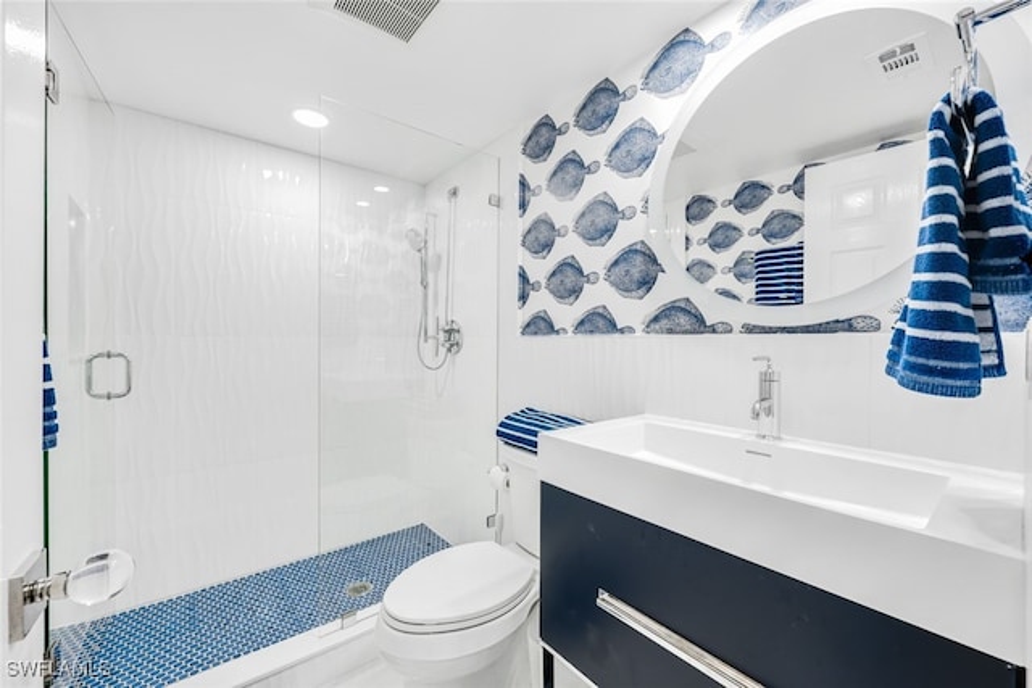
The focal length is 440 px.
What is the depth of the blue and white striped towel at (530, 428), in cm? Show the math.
Edges: (495, 435), (585, 421)
True size ≈ 33.8 cm
Apparent size = √((585 − 495)² + (435 − 421)²) = 91 px
Distance = focal length × true size ÷ apparent size = 440 × 33.8 ÷ 91 = 163.4 cm
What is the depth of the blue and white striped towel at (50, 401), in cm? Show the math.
Edges: (46, 337), (45, 452)
True size ≈ 27.9 cm
Apparent size = √((46 − 45)² + (452 − 337)²) = 115 px
Distance = focal length × true size ÷ apparent size = 440 × 27.9 ÷ 115 = 106.7 cm
